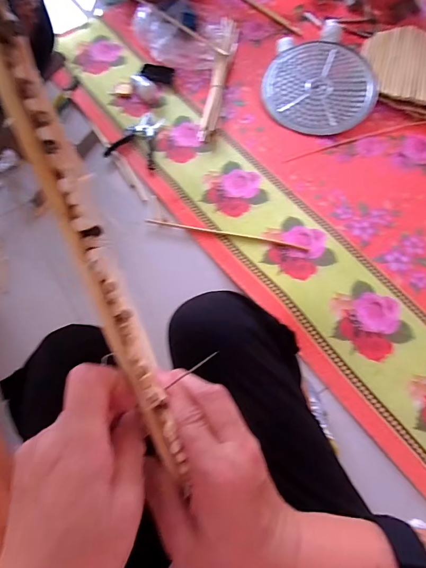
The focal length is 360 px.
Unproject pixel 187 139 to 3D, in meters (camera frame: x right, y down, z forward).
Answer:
(-0.072, -0.406, 1.001)

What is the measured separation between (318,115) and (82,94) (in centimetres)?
69.6

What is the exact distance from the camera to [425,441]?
0.68 m

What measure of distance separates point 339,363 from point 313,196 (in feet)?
1.40

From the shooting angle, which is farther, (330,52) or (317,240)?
(330,52)

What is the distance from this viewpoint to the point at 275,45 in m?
1.14

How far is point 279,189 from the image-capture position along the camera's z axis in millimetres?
925

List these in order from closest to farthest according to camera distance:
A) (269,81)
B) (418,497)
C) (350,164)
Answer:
(418,497) → (350,164) → (269,81)

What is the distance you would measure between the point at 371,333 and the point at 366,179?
1.350ft

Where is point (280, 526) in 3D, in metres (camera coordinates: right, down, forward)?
(0.043, 0.156, 0.229)

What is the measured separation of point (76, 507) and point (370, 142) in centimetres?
106.1

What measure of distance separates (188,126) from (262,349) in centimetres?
84.5

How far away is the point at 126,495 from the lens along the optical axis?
7.36 inches

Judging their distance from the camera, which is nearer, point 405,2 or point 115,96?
point 115,96

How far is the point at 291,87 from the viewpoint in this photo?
3.393 ft

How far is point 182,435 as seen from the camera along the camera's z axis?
0.730ft

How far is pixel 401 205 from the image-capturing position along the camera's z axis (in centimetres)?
90.7

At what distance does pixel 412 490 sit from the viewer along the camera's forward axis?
660 mm

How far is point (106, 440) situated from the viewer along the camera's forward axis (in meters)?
0.19

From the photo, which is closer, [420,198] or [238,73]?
[420,198]

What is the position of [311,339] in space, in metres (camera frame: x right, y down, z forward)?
(0.208, 0.117, 0.757)

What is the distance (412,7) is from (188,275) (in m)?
1.20

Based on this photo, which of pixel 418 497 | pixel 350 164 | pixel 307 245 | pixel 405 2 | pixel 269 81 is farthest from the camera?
pixel 405 2
